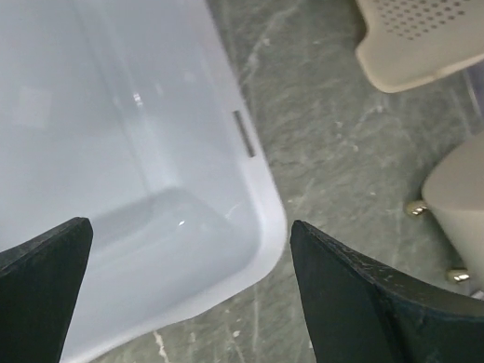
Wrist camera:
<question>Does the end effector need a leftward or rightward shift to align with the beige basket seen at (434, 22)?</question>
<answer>Right, as far as I can tell.</answer>
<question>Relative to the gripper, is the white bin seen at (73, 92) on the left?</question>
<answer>yes</answer>
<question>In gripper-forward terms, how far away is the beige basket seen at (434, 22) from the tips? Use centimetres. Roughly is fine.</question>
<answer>Looks like 33 centimetres.</answer>
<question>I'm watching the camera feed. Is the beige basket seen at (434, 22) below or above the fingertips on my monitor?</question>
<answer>The beige basket seen at (434, 22) appears above the fingertips in the picture.</answer>
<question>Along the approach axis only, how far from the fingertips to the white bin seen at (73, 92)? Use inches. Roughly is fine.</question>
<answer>Still 9 inches.</answer>
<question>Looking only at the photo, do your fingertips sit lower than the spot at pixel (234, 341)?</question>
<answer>No.</answer>
